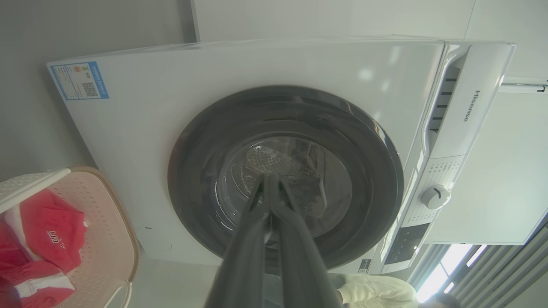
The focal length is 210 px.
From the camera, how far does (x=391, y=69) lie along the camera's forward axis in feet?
1.115

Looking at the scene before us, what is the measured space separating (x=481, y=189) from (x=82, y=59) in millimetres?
963

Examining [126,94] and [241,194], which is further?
[241,194]

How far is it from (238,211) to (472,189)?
609 millimetres

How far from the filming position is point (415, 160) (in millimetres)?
430

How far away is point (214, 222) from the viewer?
0.484m

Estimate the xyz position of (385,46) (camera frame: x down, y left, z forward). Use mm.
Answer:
(-187, -176, 325)

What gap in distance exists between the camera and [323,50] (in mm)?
335

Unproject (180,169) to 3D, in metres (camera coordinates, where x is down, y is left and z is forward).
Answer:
(0.011, 0.189, 0.417)

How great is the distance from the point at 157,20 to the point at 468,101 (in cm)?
81.3

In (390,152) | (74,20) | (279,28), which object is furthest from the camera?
(279,28)

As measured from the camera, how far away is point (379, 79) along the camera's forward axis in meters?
0.350

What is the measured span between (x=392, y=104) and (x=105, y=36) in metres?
0.727

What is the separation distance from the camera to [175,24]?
2.131ft

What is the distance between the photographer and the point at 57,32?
1.360ft

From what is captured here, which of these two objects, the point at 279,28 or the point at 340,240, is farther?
the point at 279,28

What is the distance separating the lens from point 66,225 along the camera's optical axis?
38.8 cm

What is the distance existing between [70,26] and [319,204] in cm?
72.3

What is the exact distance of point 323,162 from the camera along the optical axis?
47.8 cm

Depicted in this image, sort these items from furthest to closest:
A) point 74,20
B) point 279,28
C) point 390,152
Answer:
point 279,28 > point 74,20 > point 390,152

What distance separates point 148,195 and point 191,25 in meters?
0.557

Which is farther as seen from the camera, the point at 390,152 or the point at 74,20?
the point at 74,20

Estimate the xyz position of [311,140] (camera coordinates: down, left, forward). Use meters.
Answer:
(-0.044, -0.068, 0.394)
